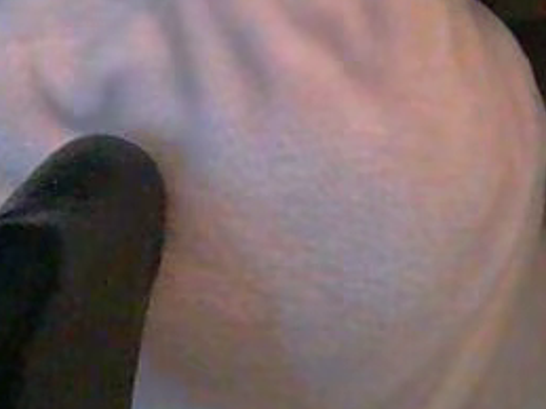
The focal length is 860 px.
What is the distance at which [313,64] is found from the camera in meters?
0.11

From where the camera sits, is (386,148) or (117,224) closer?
(117,224)

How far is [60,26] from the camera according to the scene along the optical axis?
115mm

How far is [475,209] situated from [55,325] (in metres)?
0.06

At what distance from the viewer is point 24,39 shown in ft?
0.37

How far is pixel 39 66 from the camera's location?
112 mm

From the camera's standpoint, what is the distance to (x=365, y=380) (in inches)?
4.83

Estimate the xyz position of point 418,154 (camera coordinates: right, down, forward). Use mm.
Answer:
(19, -7, 110)

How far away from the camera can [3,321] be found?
6.7 centimetres

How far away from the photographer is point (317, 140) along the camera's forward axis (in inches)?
4.27

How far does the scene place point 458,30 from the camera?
0.12 m

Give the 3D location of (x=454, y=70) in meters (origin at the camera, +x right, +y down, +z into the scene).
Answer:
(0.025, -0.019, 0.114)

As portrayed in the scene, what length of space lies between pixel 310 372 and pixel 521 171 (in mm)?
41

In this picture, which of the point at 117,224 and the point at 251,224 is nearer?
the point at 117,224

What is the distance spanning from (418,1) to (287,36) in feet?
0.07

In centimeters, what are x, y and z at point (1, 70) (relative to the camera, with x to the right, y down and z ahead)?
(-3.6, -1.8, 11.4)

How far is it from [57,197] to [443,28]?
59 millimetres

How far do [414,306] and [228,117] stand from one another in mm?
36

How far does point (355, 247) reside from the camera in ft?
0.37
